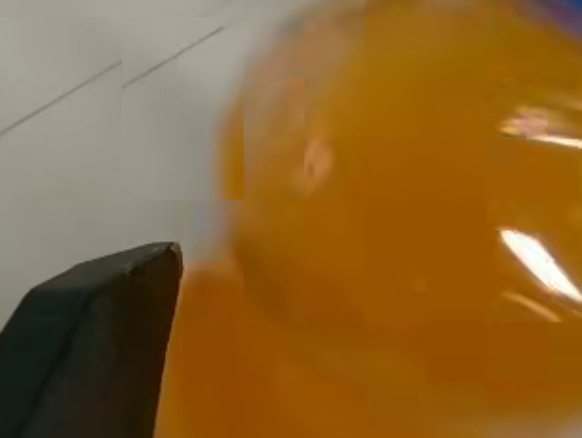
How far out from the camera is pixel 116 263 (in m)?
0.090

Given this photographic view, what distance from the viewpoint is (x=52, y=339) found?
0.231 feet

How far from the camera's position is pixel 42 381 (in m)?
0.066

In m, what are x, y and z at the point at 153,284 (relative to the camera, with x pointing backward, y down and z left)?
(-0.093, 0.008, 0.017)

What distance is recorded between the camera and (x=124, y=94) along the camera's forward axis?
0.250 metres

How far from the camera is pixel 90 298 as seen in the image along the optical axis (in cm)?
7.6

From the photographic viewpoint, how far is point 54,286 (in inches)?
3.16

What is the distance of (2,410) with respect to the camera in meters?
0.064

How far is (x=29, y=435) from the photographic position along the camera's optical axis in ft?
0.208

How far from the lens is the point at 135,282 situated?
0.288ft
